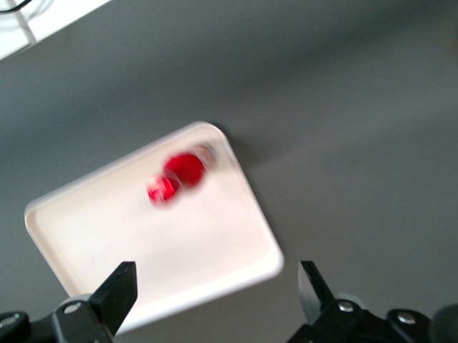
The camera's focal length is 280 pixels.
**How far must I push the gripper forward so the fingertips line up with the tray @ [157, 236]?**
303 mm

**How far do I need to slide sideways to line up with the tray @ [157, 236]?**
left by 119 mm

